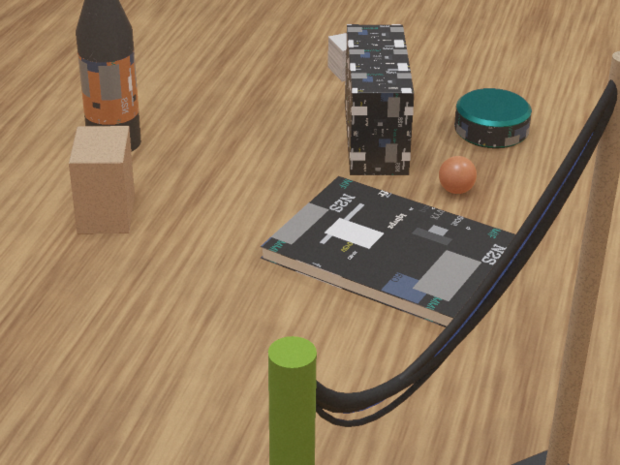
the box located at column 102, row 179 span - 0.11 m
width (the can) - 0.08 m
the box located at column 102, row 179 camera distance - 1.22 m
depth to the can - 1.39 m
